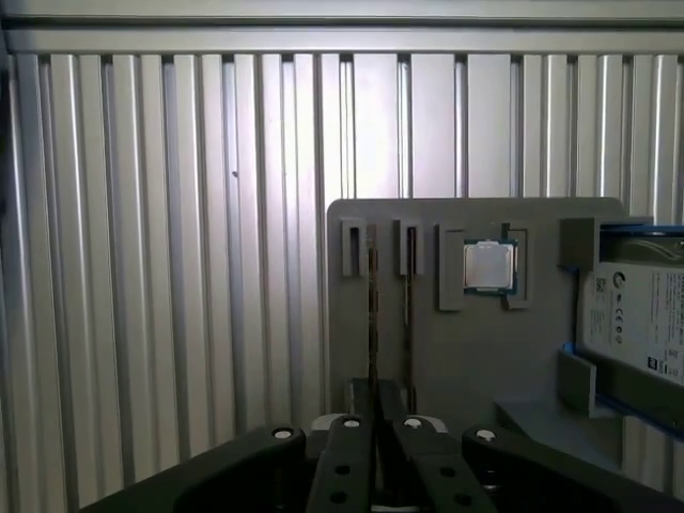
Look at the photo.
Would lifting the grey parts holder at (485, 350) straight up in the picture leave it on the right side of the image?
Yes.

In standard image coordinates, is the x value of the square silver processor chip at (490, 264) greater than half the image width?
Yes.

